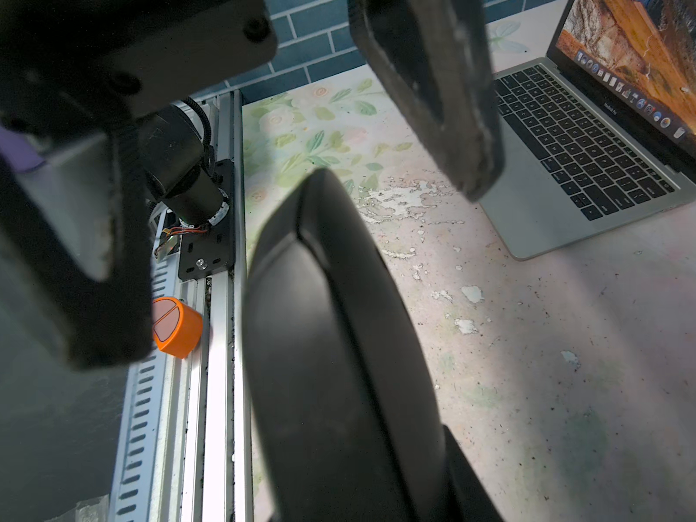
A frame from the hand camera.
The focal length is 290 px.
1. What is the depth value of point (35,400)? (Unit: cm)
37.0cm
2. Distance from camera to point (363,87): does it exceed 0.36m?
yes
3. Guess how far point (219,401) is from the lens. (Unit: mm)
312mm
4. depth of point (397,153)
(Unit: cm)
43.3cm
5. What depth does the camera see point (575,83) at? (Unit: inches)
15.5in
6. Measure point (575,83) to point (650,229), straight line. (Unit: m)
0.232m
